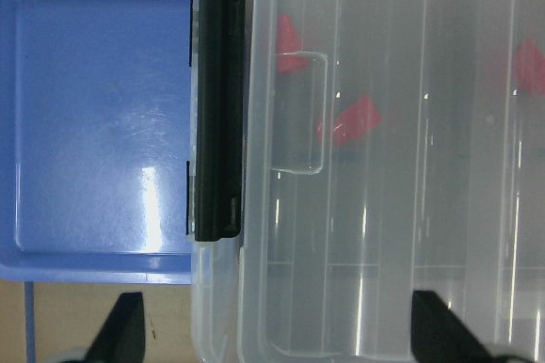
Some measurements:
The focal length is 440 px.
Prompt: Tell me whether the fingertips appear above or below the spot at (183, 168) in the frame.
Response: The fingertips appear below the spot at (183, 168) in the frame.

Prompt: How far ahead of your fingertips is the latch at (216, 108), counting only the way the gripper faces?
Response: 6 inches from the fingertips.

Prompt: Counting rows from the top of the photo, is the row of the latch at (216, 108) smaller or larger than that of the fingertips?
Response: The row number is smaller for the latch at (216, 108).

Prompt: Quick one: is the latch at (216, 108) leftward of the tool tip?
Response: yes

